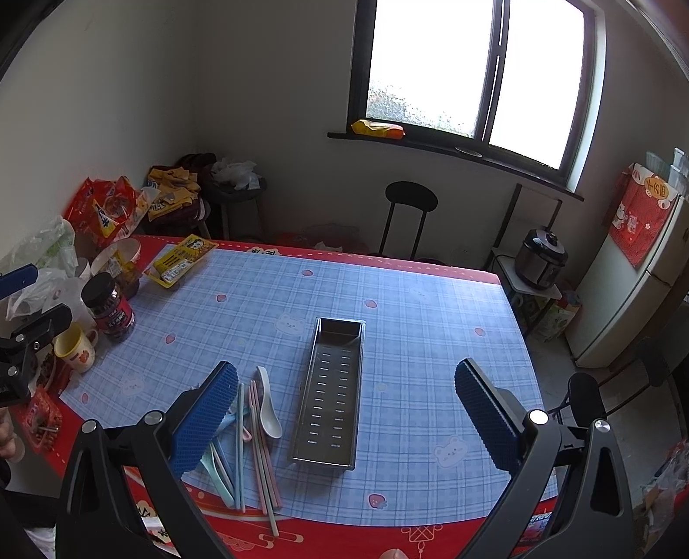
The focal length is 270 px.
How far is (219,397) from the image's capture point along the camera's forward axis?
9.5 centimetres

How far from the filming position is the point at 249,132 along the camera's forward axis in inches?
45.62

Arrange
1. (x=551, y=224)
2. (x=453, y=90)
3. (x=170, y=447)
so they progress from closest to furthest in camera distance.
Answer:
(x=170, y=447) < (x=453, y=90) < (x=551, y=224)

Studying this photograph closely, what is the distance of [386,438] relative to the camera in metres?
0.380

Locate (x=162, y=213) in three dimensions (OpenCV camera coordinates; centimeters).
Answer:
(-69.6, -25.8, 83.0)

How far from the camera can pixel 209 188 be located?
3.424 ft

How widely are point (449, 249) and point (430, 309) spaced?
104.3 cm

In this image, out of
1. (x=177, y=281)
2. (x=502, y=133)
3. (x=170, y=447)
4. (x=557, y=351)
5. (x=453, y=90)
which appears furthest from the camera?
(x=557, y=351)

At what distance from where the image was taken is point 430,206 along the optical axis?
1152 mm

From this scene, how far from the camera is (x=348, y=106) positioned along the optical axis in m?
1.077

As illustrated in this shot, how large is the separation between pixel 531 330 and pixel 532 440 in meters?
1.817

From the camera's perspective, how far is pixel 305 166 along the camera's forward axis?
1.271 meters

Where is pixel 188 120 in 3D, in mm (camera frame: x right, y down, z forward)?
(-825, -850, 1057)

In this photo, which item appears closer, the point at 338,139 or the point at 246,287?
the point at 246,287

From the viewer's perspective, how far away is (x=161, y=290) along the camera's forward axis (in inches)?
22.91

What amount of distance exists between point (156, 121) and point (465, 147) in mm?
1555

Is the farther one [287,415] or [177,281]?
[177,281]

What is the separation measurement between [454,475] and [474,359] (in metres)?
0.258

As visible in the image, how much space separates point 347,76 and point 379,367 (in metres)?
1.215

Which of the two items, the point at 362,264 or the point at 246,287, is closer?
the point at 246,287

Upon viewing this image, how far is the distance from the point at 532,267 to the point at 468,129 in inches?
31.88

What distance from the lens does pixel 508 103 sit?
1.019m

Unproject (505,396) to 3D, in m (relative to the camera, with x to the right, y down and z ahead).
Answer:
(0.058, 0.041, 0.076)
